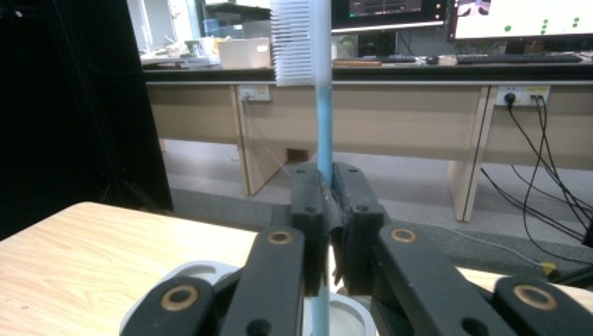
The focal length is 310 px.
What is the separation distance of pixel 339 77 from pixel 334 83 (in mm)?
449

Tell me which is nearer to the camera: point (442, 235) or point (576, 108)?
point (576, 108)

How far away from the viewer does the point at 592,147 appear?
1.106 metres

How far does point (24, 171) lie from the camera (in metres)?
1.148

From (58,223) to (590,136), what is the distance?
1594 millimetres

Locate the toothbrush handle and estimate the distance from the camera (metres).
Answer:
[323, 140], 0.102 metres

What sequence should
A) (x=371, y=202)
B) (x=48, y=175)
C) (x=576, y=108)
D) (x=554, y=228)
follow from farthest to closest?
(x=554, y=228), (x=48, y=175), (x=576, y=108), (x=371, y=202)

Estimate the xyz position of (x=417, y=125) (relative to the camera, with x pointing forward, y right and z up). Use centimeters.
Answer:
(132.0, 52.7, 18.5)

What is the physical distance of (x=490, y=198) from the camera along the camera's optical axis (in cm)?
161.4

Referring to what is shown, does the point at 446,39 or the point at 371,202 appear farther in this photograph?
the point at 446,39

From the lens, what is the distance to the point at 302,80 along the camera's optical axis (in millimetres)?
100

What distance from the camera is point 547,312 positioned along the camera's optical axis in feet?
0.166

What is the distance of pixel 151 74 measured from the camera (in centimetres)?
120.3

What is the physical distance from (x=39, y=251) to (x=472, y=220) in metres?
1.592

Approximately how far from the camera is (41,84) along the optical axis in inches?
45.65

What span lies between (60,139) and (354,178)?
1.518 metres

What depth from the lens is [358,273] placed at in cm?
8.0

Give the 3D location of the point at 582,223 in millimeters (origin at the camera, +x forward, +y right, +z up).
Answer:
(1363, 1291, -250)
